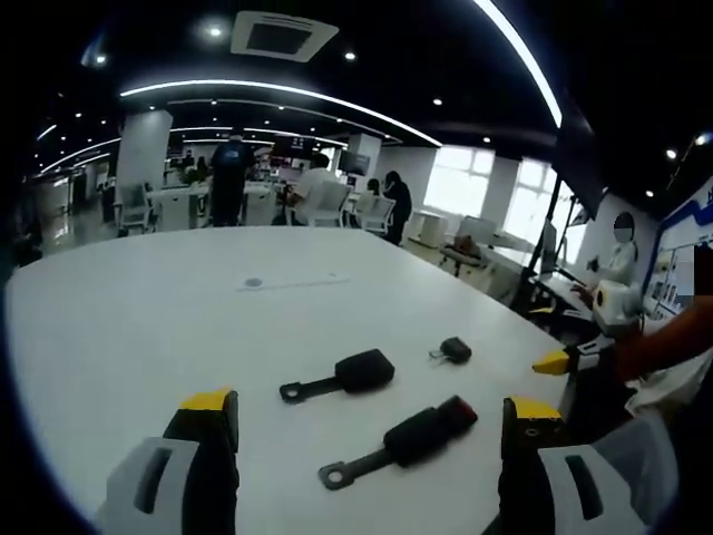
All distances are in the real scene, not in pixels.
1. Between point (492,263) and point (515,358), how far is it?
202.9 centimeters
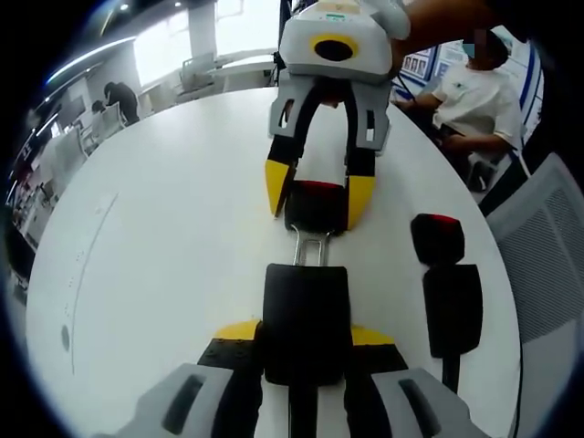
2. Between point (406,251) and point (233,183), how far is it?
19.5 centimeters
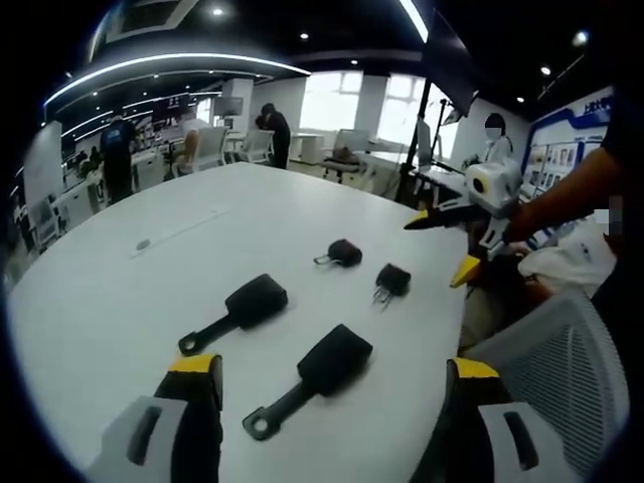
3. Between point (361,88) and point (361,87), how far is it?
2.8 centimeters
